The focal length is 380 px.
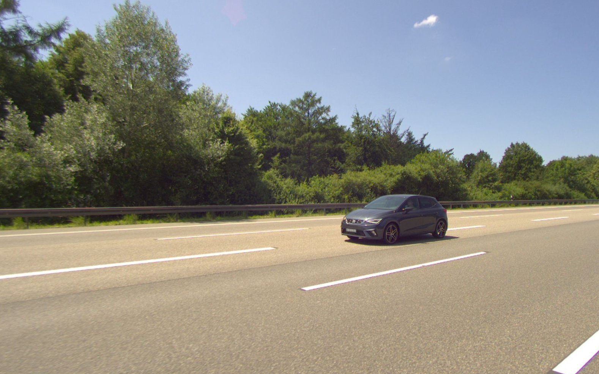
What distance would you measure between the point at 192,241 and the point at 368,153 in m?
56.1

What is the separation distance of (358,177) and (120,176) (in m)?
21.1

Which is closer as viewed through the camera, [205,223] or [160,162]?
[205,223]

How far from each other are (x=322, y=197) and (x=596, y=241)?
68.7ft

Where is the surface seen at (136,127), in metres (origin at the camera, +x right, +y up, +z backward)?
(-8.98, 3.18, -21.40)

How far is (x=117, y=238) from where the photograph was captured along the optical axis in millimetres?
11900

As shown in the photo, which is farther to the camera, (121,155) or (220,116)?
(220,116)

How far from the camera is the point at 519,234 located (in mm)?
13220

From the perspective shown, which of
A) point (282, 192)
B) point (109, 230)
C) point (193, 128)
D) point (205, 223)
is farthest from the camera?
point (282, 192)

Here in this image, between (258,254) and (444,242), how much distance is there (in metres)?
5.71

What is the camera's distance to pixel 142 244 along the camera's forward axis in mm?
10565

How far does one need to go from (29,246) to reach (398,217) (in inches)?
395

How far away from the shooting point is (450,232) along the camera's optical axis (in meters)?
13.9

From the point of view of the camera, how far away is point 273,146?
5716 cm

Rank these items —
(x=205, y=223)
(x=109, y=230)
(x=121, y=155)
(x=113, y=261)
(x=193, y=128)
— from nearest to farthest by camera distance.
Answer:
(x=113, y=261) < (x=109, y=230) < (x=205, y=223) < (x=121, y=155) < (x=193, y=128)

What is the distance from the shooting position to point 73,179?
20589 mm

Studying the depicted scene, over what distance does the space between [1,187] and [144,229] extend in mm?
9734

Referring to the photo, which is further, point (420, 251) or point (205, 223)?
point (205, 223)

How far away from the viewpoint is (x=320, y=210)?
25.3 meters

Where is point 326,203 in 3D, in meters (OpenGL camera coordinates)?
(2.24, -1.30, -30.85)

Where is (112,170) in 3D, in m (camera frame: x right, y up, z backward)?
(-10.46, 0.91, -21.71)

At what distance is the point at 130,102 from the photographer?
20347 millimetres

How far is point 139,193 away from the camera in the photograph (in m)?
23.3
